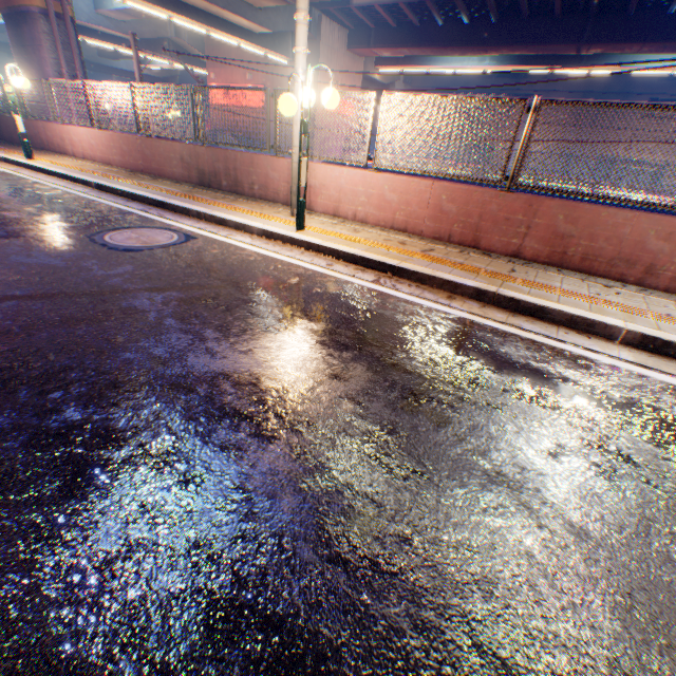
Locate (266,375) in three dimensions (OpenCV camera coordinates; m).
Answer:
(-0.56, 0.30, 2.67)

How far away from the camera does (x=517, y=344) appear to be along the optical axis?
3.56 meters

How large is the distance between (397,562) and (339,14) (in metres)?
33.0

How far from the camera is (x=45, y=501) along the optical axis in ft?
5.35

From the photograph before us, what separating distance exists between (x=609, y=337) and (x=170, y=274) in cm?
527

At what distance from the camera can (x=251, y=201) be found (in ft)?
26.9

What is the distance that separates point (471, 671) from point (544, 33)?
29858 millimetres

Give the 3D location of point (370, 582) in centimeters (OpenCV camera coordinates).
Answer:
(14, 106, 147)

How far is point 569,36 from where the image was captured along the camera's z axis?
19.8 meters

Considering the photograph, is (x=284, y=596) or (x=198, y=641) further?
(x=284, y=596)

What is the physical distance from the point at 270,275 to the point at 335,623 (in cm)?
393

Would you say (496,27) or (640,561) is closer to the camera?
(640,561)

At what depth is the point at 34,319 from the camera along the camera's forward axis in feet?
9.93

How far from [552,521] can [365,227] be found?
6.03 metres

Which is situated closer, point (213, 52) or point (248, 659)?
point (248, 659)

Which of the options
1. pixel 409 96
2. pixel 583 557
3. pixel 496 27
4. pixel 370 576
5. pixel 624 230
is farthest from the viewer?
pixel 496 27

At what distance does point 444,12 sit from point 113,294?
28.8m

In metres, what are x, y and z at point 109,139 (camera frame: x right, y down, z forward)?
(-7.20, -6.23, 10.64)

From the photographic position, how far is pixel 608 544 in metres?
1.73

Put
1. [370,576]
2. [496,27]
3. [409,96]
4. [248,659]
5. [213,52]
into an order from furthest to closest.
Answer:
[213,52] → [496,27] → [409,96] → [370,576] → [248,659]

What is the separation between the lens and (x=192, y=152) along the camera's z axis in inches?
351

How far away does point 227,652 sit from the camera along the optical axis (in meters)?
1.23

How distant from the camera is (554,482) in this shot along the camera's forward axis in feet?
6.71
